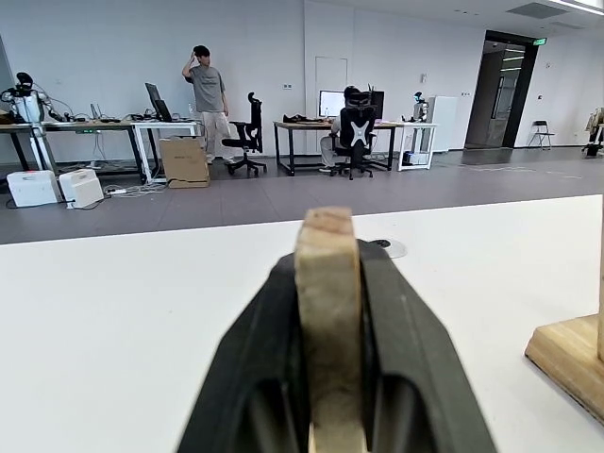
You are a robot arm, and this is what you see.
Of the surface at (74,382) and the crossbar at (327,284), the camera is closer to the crossbar at (327,284).
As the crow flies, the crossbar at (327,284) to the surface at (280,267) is 2 cm.
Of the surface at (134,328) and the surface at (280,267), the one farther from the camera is the surface at (134,328).
